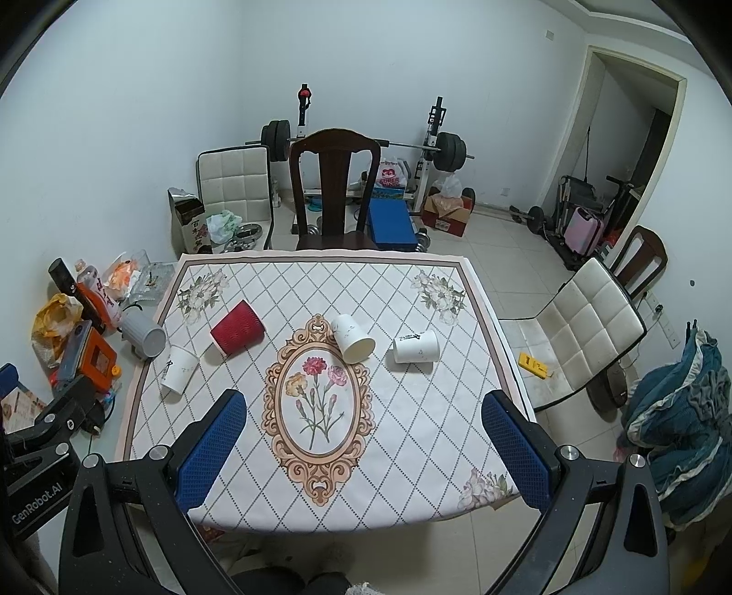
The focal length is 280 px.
- Which would the camera see as farther away: the spot at (520,307) or the spot at (270,326)?
- the spot at (520,307)
- Determine the additional camera distance of the spot at (498,251) over the spot at (343,85). I need it in centimetres. A rough figure will do. Don't use digits.
- sixty-two centimetres
- For this image, determine the depth of the spot at (552,239). I need it in centimetres. A rough figure will do. Don't use digits.
- two hundred forty-seven centimetres
